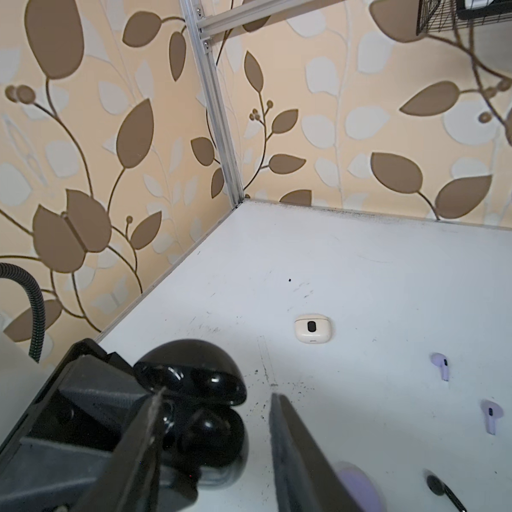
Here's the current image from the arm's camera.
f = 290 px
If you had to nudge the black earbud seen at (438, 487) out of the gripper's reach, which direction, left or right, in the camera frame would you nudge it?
right
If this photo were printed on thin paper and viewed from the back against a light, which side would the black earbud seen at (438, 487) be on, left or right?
left
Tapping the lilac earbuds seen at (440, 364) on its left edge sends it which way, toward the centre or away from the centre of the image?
away from the centre
